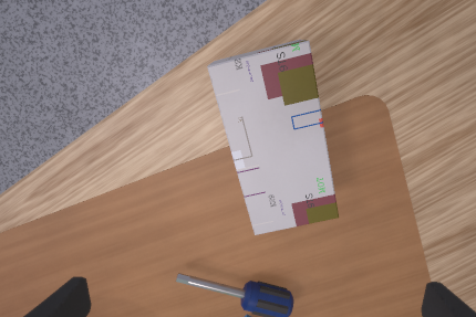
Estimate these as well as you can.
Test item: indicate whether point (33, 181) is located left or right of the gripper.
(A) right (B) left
B
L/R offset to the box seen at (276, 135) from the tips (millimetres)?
Right: 11 millimeters
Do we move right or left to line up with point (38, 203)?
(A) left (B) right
A
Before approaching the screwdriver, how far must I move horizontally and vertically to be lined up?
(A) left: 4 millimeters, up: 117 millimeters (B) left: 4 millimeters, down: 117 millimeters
B
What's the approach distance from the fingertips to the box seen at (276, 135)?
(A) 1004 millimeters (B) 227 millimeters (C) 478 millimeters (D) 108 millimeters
D
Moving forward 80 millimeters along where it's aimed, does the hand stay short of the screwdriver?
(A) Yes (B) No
A
